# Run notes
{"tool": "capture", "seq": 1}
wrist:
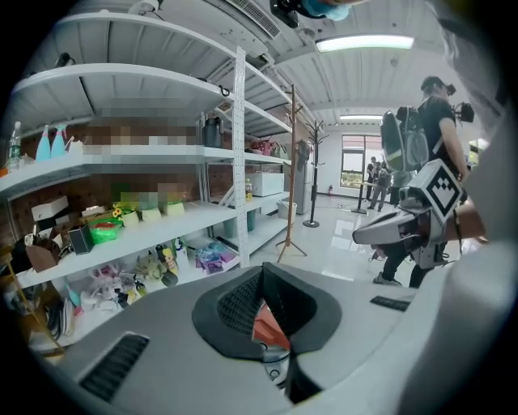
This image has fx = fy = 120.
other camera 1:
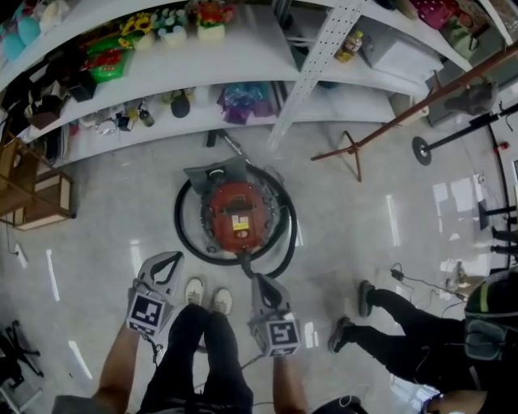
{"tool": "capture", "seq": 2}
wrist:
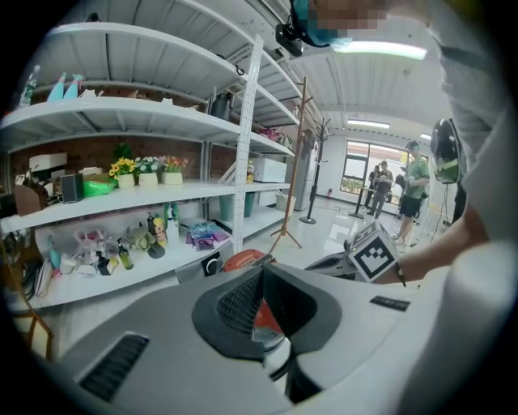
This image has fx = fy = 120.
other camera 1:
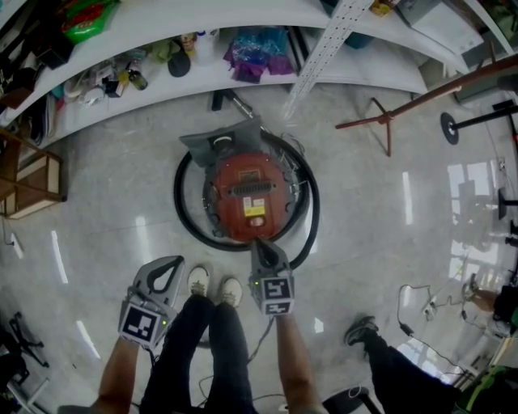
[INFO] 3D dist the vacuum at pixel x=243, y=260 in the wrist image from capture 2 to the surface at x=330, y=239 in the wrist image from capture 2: 4.8 feet
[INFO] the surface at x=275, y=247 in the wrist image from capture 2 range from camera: 4.0 feet
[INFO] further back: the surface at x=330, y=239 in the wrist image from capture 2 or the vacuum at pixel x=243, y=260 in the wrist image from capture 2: The surface at x=330, y=239 in the wrist image from capture 2
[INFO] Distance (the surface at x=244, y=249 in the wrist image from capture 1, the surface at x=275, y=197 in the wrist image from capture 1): 2.1 feet
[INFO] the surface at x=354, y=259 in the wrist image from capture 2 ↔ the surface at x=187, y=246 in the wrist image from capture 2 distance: 3.1 feet
